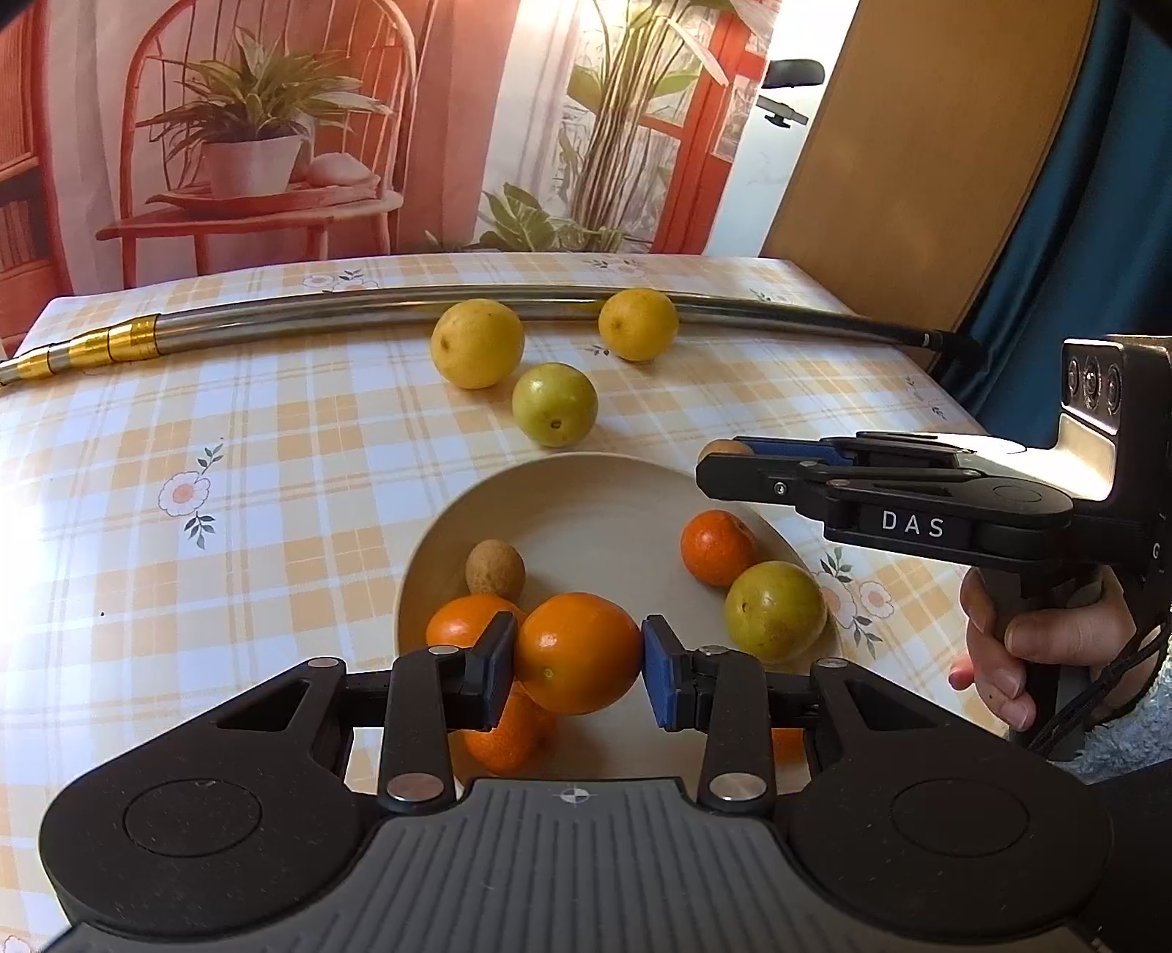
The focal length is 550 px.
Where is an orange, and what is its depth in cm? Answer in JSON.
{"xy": [579, 649], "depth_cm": 12.9}
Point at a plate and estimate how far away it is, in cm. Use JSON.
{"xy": [595, 524], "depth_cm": 27.8}
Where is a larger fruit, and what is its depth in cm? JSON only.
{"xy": [775, 610], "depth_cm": 22.0}
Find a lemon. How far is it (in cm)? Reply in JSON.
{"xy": [477, 339], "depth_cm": 30.1}
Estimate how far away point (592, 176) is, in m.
0.712
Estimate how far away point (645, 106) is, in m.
0.639
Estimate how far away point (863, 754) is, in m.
0.062
